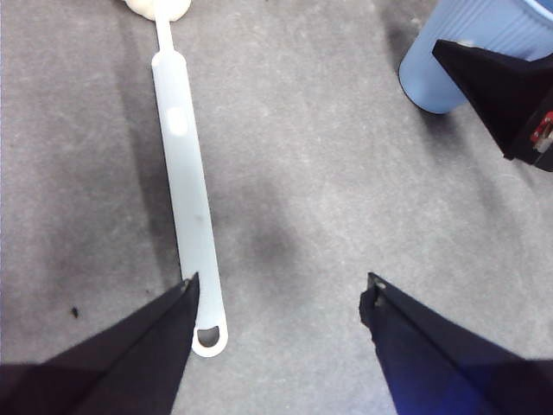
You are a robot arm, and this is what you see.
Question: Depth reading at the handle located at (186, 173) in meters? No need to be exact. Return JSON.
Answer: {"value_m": 0.21}

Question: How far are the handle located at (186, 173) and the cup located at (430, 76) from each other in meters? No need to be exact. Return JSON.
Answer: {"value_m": 0.19}

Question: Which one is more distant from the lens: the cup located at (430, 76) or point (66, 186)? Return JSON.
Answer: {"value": "cup located at (430, 76)"}

